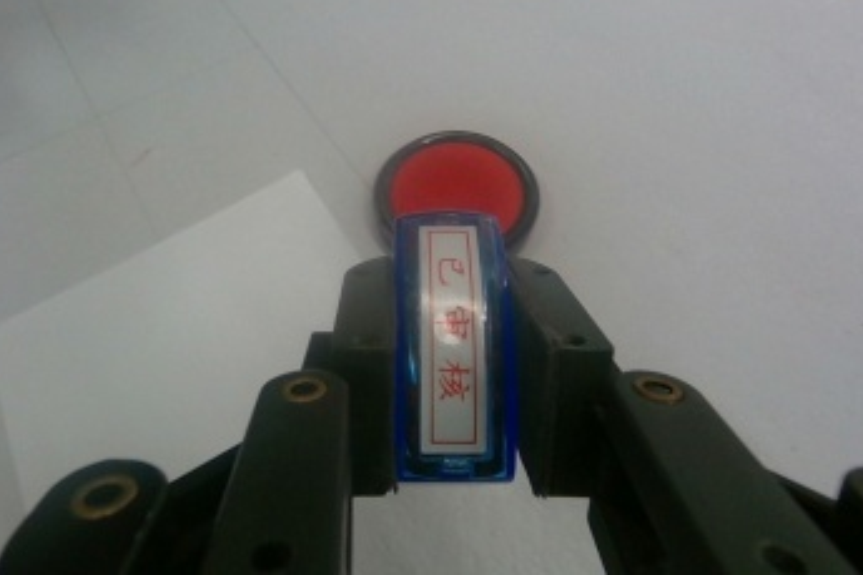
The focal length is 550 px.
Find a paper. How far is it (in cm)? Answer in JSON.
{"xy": [134, 365], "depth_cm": 21.2}
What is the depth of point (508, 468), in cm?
8.9
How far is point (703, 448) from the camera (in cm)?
6.0
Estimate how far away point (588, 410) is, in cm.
7.6
